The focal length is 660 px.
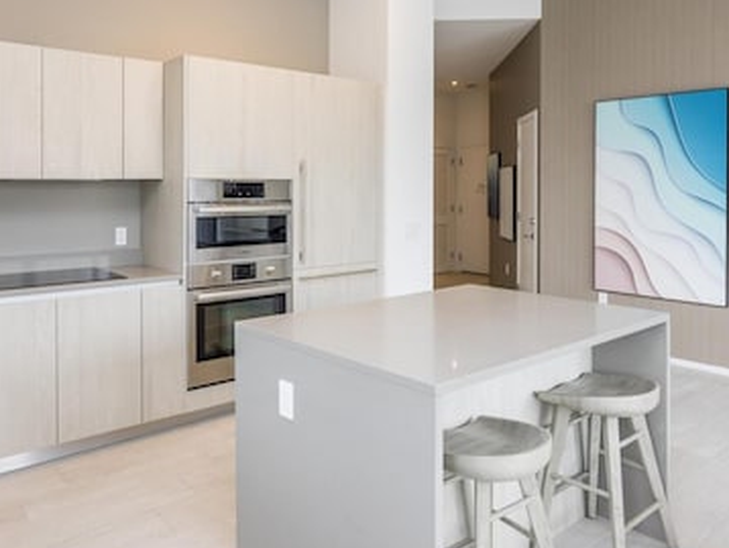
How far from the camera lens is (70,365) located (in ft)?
10.3

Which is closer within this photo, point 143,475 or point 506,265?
point 143,475

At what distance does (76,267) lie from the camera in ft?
12.1

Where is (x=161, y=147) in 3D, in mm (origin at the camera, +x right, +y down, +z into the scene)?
(-1171, -729, 3660)

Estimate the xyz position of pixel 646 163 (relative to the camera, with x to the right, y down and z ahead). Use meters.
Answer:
(2.13, -0.85, 5.19)

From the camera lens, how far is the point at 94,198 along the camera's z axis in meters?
3.76

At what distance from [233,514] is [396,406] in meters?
1.40

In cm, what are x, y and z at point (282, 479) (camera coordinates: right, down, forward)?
(-27, 66, 213)

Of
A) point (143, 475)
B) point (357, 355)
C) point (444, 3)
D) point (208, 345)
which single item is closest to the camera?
point (357, 355)

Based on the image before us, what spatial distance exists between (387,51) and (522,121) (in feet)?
8.49

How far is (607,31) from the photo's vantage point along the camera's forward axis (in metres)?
5.36

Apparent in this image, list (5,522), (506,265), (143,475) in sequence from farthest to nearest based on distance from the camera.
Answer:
(506,265), (143,475), (5,522)

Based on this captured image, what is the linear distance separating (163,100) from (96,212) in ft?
2.57

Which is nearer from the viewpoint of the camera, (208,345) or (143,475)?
(143,475)

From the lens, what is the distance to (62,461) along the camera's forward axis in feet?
10.6

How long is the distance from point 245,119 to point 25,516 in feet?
7.60

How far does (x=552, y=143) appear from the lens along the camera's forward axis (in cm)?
583

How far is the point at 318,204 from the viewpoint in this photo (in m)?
4.18

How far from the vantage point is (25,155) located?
310 cm

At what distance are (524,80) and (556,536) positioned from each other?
4.97m

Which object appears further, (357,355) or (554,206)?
(554,206)

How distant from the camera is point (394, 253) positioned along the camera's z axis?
4.68m

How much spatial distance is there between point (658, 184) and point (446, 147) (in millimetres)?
5406
